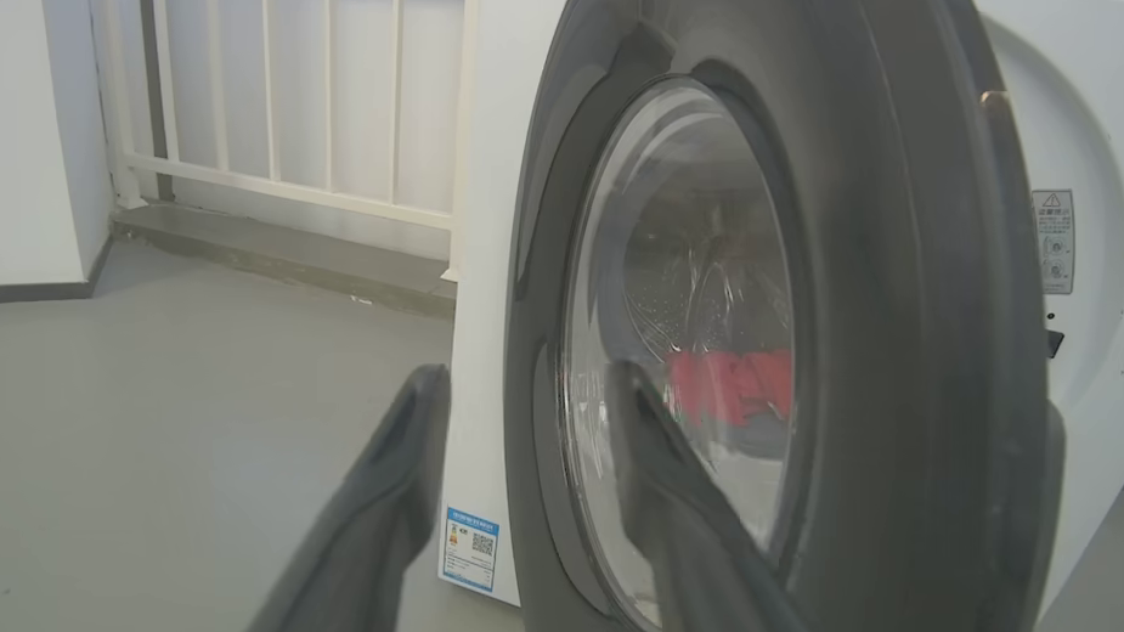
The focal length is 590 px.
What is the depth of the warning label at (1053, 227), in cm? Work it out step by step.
Physical span ≈ 7.9 cm
Edges: (1052, 190), (1057, 295)
Span in the image = √((1057 - 1052)² + (295 - 190)²) = 105 px
Depth = focal length × physical span / span in the image = 590 × 7.9 / 105 = 44.4 cm
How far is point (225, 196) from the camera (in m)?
1.61
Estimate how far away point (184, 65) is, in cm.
142.5
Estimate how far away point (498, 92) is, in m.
0.51
